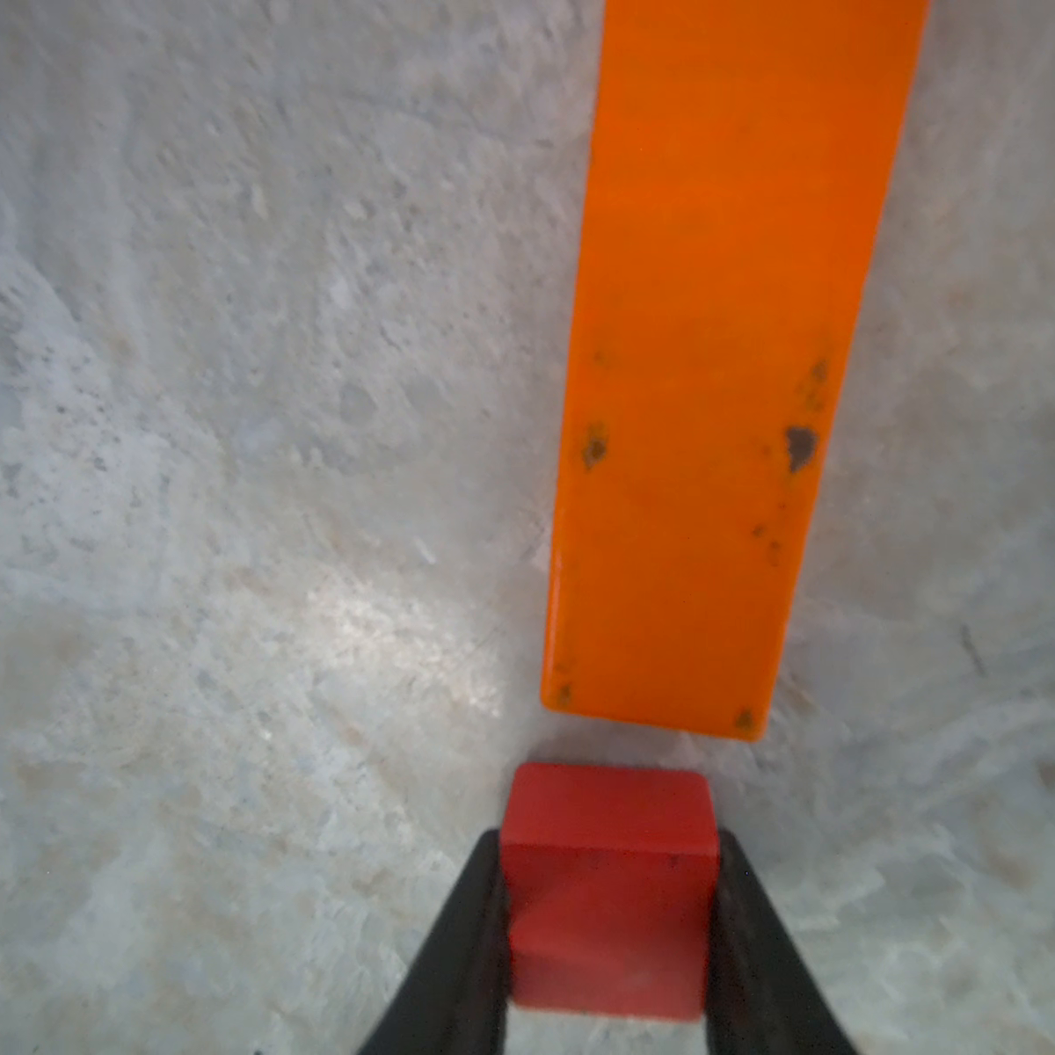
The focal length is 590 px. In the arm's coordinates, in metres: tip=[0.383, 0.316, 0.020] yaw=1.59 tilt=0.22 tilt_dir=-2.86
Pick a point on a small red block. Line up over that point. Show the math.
Small red block: at (605, 876)
Where the gripper would land: (617, 864)
Error right in the image ≈ -0.002 m
Error up in the image ≈ 0.010 m, after correcting for the viewing angle (in raw pixels, the point is below the landing spot)
Image right, in the arm's axes = (cos(yaw), sin(yaw)) = (cos(1.59), sin(1.59)) = (-0.019, 1.000)
Image up, in the arm's axes = (-sin(yaw), cos(yaw)) = (-1.000, -0.019)
Move = error right · image right + error up · image up = -0.002 · (-0.019, 1.000) + 0.010 · (-1.000, -0.019) = (-0.010, -0.002) m
New position = tip + move = (0.383, 0.316) + (-0.010, -0.002) = (0.373, 0.314) m
Length of the move = √((-0.010)² + (-0.002)²) = 0.010 m
Lined up to begin with (within 0.02 m)? 0.010 < 0.02, so yes
